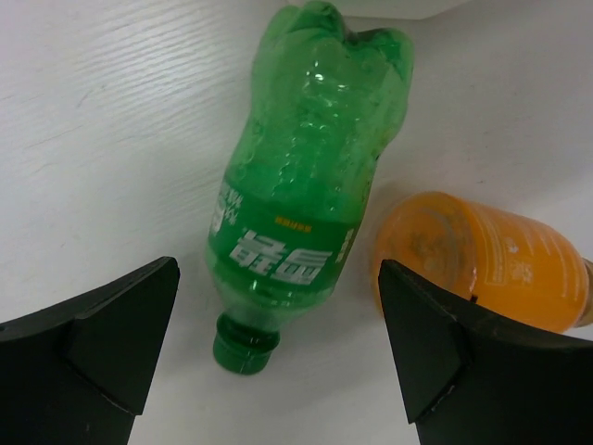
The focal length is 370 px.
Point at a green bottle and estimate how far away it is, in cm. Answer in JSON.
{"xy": [310, 176], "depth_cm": 12.6}
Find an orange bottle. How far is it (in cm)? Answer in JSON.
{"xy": [486, 260], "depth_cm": 13.0}
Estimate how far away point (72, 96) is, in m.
0.165
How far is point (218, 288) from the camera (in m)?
0.158
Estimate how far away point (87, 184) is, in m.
0.175
